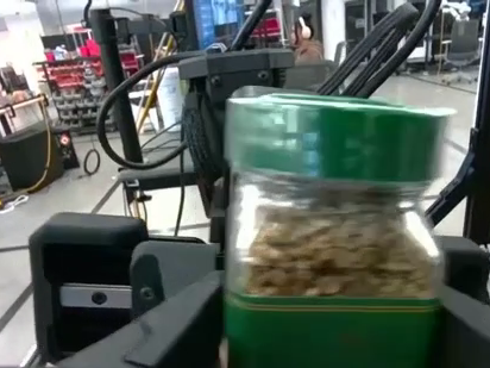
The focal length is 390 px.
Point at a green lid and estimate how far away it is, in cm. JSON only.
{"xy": [313, 136], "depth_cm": 7.1}
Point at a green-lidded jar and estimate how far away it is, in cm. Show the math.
Position in the image: (334, 266)
Edges: (226, 261), (440, 261)
Apparent size = 440 - 226 = 214 px
Actual size ≈ 4.3 cm
Distance = focal length * actual size / apparent size = 390 * 4.3 / 214 = 7.8 cm
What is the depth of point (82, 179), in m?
4.377
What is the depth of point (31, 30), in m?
4.873
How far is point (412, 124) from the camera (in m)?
0.070
